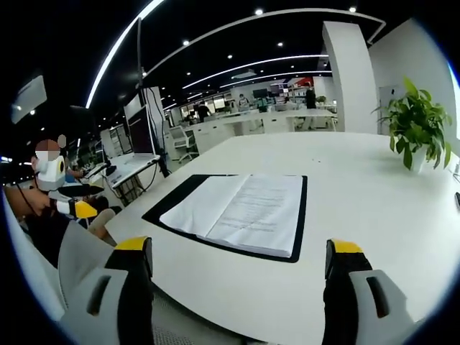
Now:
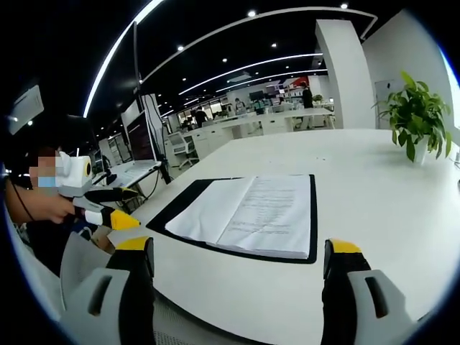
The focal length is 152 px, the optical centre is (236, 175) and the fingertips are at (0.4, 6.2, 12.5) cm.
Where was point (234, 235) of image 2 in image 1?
[223, 230]
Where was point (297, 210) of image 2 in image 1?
[285, 210]
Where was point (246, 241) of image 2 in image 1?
[233, 236]
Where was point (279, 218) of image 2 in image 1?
[267, 217]
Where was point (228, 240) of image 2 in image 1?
[217, 234]
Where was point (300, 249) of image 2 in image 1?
[284, 247]
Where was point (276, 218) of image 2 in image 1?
[264, 216]
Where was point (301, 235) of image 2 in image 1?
[286, 234]
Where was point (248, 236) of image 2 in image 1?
[236, 232]
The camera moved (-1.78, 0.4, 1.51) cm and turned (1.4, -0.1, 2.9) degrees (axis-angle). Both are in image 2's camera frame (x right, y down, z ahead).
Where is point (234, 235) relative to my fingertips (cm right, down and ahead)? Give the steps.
In image 1: (223, 230)
Lens distortion: small
Without the rotation = (223, 230) rotated by (-1.4, 0.1, -2.9) degrees = (226, 235)
Shift in x = 226 - 234 = -8 px, too small to triangulate
Depth ~ 30.4 cm
Right of the camera ~ -0.3 cm
Down from the camera ~ 12.7 cm
Offset = (right, down, depth) - fingertips = (-0.3, 12.7, 30.4) - (0.4, 6.2, 12.5) = (-0.7, 6.5, 17.9) cm
Would the fingertips close on that exact spot? no
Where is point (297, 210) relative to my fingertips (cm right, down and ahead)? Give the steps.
In image 1: (285, 210)
Lens distortion: too large to triangulate
Depth ~ 31.8 cm
Right of the camera ~ 13.8 cm
Down from the camera ~ 8.0 cm
Offset = (right, down, depth) - fingertips = (13.8, 8.0, 31.8) - (0.4, 6.2, 12.5) = (13.4, 1.8, 19.3) cm
Would the fingertips close on that exact spot? no
